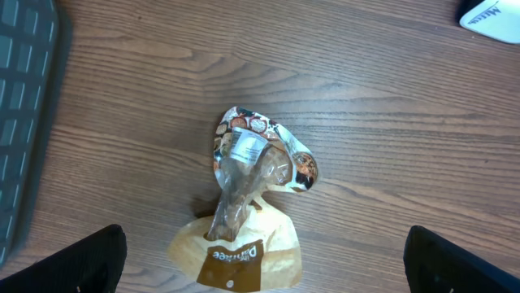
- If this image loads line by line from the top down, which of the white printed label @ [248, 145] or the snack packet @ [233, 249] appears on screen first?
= the white printed label
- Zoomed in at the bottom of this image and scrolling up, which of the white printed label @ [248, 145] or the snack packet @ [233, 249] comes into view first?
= the snack packet
